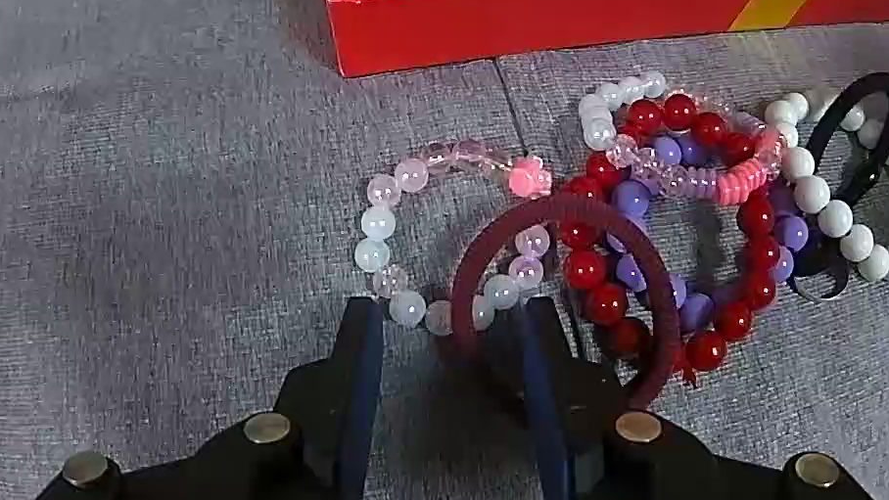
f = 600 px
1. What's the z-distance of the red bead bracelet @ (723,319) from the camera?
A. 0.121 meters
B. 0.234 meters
A
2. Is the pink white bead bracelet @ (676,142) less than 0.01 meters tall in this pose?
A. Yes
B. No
B
